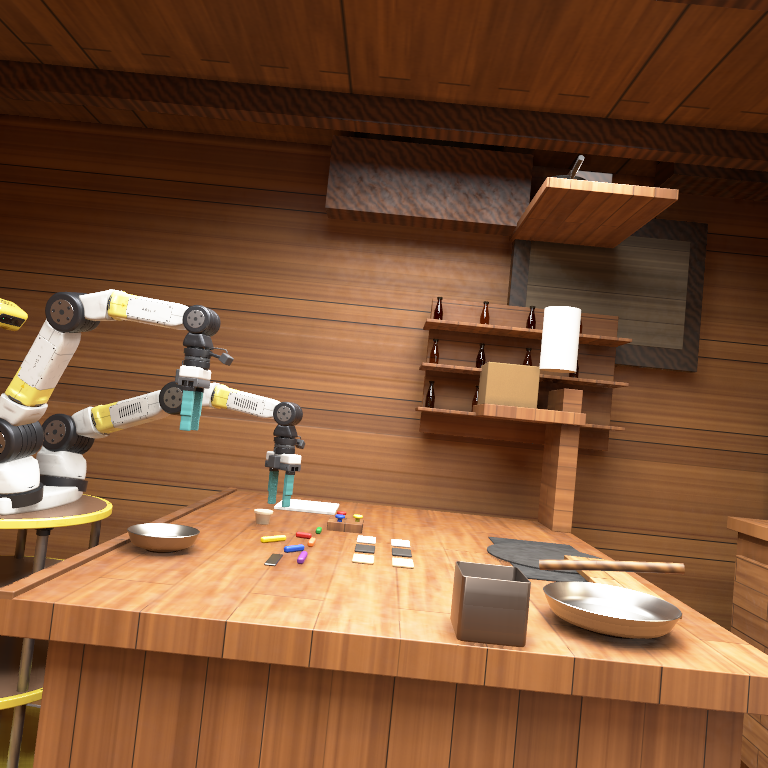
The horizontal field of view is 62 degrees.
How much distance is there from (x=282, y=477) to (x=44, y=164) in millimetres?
2003

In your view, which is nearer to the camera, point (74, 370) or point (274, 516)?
point (274, 516)

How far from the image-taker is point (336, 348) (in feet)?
10.443

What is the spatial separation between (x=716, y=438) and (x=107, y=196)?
3287mm

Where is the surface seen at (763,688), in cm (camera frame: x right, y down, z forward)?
(69.0, 55.3, 115.6)

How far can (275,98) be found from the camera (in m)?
2.689

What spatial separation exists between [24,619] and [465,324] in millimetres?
2104

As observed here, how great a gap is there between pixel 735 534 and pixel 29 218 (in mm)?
3862

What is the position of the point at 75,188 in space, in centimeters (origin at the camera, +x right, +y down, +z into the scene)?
(-156.7, -99.3, 323.3)

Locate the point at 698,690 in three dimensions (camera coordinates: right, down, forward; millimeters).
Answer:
(572, 557, 1157)

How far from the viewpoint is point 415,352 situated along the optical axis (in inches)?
125.21

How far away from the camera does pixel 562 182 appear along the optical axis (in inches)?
94.90

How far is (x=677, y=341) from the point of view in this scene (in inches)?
120.60

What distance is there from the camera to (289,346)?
3.184 metres

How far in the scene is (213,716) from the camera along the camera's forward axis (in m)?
1.216

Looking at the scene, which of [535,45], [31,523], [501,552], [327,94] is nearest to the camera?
[31,523]

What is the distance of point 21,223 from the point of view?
3224 millimetres

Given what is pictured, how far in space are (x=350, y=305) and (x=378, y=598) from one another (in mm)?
1993

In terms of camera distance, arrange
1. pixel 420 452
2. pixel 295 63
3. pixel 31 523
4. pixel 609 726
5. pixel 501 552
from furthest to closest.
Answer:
pixel 420 452, pixel 295 63, pixel 501 552, pixel 31 523, pixel 609 726

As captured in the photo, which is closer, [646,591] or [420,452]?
[646,591]

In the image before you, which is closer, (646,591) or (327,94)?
(646,591)

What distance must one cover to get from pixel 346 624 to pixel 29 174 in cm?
307.1

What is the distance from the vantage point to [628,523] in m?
3.130
